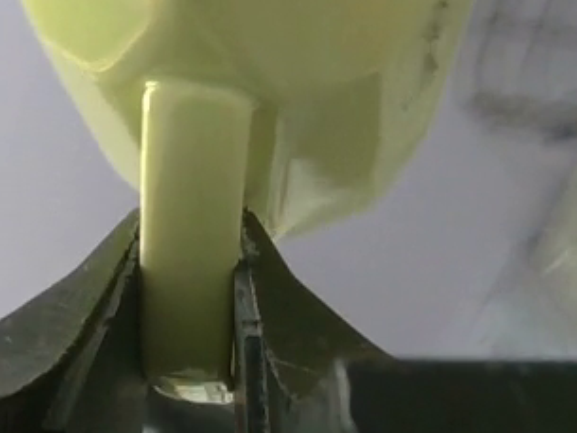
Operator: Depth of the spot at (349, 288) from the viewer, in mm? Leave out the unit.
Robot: 813
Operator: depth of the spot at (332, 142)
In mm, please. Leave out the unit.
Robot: 129
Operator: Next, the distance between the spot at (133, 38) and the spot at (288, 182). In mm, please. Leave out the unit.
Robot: 43
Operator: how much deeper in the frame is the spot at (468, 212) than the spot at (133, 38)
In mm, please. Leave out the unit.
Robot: 666
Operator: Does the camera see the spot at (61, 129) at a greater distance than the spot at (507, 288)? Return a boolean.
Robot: False
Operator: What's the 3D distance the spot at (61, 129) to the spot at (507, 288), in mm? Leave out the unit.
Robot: 493
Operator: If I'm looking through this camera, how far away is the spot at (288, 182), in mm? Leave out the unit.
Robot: 134
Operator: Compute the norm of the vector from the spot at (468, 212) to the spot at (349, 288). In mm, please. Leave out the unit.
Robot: 148
